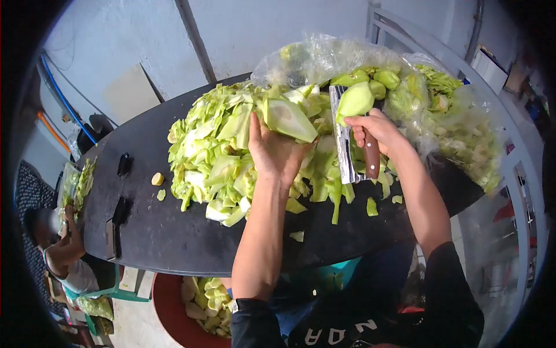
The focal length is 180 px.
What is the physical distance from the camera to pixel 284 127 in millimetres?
310

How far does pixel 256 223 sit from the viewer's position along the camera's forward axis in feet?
0.904

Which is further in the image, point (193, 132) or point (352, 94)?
point (193, 132)

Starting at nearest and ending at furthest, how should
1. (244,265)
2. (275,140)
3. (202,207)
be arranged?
(244,265) → (275,140) → (202,207)

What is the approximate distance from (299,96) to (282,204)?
0.279 metres

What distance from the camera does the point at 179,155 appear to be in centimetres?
42.1

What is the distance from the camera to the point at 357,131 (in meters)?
0.324

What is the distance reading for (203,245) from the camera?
353 mm

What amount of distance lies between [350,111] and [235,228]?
34.8cm

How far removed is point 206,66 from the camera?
108.6 cm

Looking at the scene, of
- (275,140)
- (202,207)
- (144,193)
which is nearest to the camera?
(275,140)

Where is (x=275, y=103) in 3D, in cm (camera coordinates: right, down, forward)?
(-1.9, -12.9, 31.6)

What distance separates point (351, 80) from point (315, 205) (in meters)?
0.409

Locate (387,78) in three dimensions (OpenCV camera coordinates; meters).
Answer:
(0.331, -0.307, 0.447)

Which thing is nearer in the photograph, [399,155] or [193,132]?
[399,155]

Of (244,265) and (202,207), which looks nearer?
(244,265)

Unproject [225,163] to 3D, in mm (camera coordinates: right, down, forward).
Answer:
(-130, -20, 370)

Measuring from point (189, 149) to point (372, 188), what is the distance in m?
0.460

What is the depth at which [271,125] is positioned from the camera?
30.7cm

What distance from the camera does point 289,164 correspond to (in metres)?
0.291

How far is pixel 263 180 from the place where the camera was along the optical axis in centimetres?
27.9

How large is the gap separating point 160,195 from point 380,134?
575 mm

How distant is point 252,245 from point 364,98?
13.39 inches
